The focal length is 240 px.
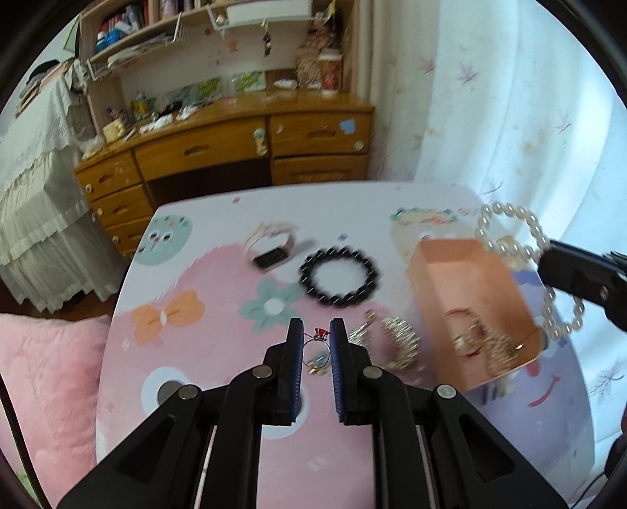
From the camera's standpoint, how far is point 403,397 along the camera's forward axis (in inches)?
2.51

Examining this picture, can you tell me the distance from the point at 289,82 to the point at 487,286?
43.22 inches

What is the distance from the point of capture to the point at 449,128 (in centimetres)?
38.6

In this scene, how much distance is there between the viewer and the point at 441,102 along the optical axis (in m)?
0.355

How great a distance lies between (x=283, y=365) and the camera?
8.5 cm

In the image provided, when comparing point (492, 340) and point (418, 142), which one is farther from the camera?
point (418, 142)

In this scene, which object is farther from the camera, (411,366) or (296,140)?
(296,140)

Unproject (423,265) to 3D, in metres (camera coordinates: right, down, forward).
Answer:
(0.120, 0.000, 0.240)

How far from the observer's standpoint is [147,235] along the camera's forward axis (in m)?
0.347

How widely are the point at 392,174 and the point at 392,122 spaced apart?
16.6 centimetres

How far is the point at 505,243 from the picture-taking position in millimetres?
326

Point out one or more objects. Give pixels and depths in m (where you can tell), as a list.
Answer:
- black bead bracelet [339, 280]
- gold bracelet [401, 339]
- orange tray [443, 254]: 0.283 m
- pink cushion [46, 372]
- white curtain [508, 97]
- red string bracelet [468, 332]

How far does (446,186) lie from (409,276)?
289 millimetres

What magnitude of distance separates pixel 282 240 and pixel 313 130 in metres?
0.535

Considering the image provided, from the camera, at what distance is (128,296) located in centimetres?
26.6

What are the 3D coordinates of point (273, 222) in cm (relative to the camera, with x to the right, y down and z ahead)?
(-5.7, -6.6, 35.4)

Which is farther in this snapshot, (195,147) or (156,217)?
(195,147)

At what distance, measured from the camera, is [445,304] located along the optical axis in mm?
254
